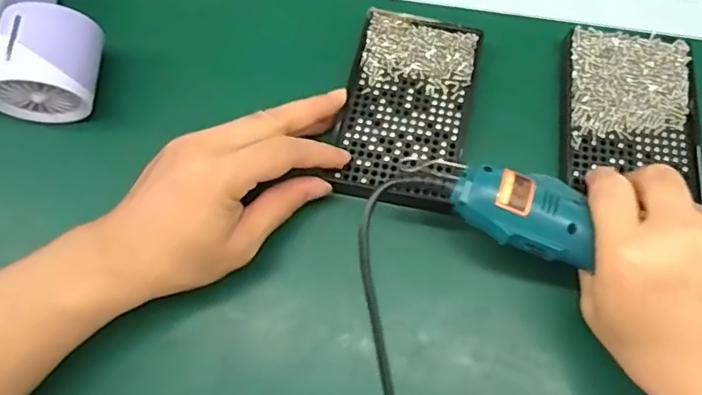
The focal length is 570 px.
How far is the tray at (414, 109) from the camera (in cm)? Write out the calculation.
Opposite edges: (424, 18), (389, 201)
Physical size ≈ 13.1 cm
Size in the image = √((424 − 389)² + (201 − 18)²) = 186 px
Distance from the camera = focal length × physical size / size in the image = 570 × 13.1 / 186 = 40.1 cm
